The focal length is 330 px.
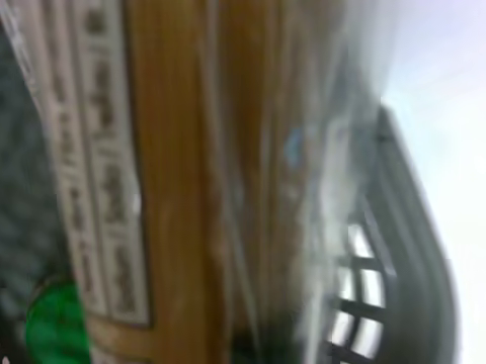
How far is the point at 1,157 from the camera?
30.4cm

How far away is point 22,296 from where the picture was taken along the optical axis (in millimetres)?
298

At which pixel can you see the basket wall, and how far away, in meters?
[402, 264], 0.224 meters

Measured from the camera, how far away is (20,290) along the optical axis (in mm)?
298

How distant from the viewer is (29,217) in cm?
31.0

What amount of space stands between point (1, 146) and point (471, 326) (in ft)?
1.600

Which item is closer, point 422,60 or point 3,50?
point 422,60

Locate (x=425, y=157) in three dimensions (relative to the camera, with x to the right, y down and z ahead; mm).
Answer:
(159, -22, 301)

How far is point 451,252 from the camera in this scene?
316 millimetres

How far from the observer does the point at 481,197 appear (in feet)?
0.919

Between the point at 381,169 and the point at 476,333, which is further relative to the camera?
the point at 476,333

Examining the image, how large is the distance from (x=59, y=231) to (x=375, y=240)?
0.963ft

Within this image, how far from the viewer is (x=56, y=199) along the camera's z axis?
32.5cm

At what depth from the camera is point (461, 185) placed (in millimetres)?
288

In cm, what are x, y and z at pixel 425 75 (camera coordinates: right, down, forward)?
(14.6, -8.6, 27.6)

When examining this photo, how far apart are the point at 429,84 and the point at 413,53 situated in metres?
0.029

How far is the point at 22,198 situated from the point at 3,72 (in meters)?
0.132

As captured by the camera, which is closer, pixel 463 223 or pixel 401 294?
pixel 401 294
